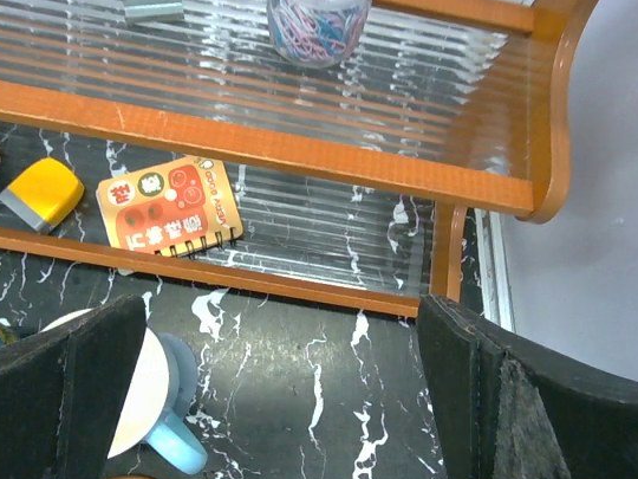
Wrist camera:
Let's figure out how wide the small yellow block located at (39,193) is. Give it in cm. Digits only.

5.3

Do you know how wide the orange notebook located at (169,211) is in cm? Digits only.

10.7

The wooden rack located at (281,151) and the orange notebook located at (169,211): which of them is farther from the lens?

orange notebook

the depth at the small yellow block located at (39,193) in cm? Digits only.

36.3

